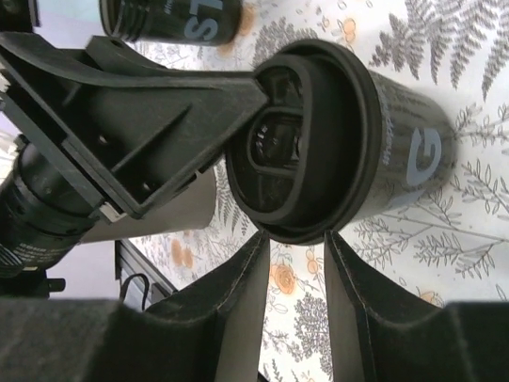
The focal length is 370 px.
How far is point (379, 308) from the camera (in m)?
0.07
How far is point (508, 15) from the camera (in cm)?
18.0
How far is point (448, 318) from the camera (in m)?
0.03
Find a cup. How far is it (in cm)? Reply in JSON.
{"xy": [346, 146], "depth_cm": 14.7}
